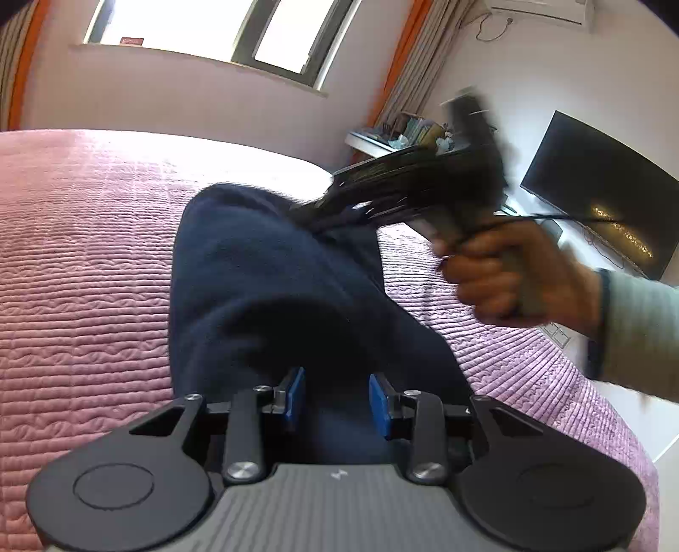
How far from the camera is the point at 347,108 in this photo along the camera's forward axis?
1948 mm

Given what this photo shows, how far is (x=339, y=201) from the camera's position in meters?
0.234

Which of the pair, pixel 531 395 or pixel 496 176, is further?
pixel 531 395

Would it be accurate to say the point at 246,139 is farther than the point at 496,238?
Yes

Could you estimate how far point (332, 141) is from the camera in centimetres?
205.5

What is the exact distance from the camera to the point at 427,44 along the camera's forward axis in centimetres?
171.2

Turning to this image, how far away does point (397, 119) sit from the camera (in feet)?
6.856

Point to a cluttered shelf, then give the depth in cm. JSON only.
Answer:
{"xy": [403, 131], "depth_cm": 209.5}

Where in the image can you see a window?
(203, 30)

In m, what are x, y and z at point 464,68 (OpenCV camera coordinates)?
(0.964, -1.770, 1.756)

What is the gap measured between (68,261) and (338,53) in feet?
7.047

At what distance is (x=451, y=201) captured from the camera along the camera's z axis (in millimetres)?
212

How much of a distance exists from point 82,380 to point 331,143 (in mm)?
2238

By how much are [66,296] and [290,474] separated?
1.049 ft

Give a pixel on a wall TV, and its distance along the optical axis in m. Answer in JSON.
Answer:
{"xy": [594, 191], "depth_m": 1.218}

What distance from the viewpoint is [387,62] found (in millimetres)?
1803

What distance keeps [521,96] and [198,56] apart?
6.550ft

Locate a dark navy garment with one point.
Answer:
(271,289)

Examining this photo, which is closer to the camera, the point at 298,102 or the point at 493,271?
the point at 493,271

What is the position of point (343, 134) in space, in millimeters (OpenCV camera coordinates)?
(59, -1223, 2065)

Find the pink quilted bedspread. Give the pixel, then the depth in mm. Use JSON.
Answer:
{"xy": [76, 271], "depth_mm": 268}

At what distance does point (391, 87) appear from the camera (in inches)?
75.67
